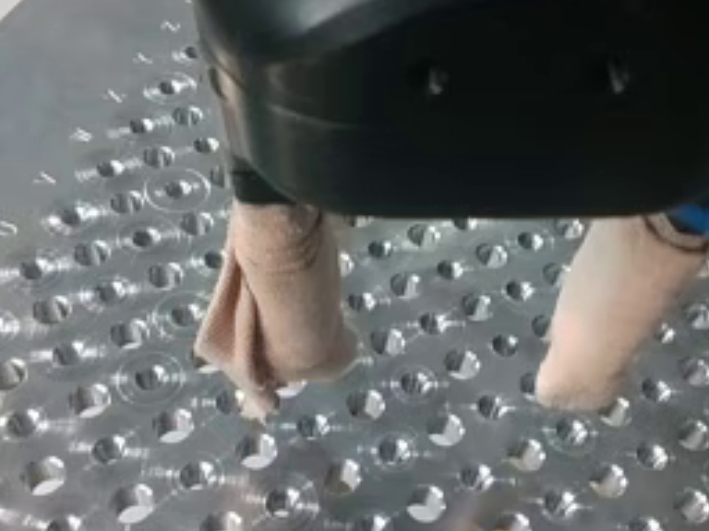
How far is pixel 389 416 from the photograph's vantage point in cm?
20.1

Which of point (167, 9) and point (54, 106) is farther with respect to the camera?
point (167, 9)

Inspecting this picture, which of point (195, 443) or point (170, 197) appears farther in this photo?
point (170, 197)

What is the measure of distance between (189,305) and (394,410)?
59mm

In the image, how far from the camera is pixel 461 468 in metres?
0.19

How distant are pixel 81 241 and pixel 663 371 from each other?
157 mm

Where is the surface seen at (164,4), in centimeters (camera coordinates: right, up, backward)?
(-6.5, 9.0, -30.0)

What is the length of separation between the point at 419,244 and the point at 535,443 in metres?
0.07

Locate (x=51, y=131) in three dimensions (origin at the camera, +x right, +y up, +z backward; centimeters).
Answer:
(-8.8, 3.9, -25.3)

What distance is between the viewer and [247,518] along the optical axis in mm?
182

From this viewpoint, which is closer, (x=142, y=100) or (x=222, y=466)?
(x=222, y=466)

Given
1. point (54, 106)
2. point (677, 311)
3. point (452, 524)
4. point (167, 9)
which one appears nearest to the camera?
point (452, 524)

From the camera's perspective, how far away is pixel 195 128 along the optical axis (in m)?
0.26

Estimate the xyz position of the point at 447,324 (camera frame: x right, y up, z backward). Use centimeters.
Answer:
(2.5, -1.6, -22.1)

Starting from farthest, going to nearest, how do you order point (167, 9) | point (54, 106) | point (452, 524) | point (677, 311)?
point (167, 9) > point (54, 106) > point (677, 311) > point (452, 524)

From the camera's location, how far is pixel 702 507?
193mm

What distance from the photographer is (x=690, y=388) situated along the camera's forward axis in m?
0.21

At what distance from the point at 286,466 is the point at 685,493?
0.10 m

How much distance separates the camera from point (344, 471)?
0.629 feet

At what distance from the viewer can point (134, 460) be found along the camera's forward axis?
0.19m

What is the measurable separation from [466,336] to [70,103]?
0.14 m

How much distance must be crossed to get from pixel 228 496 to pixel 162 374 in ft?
0.12

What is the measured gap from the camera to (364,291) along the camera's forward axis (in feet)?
0.74
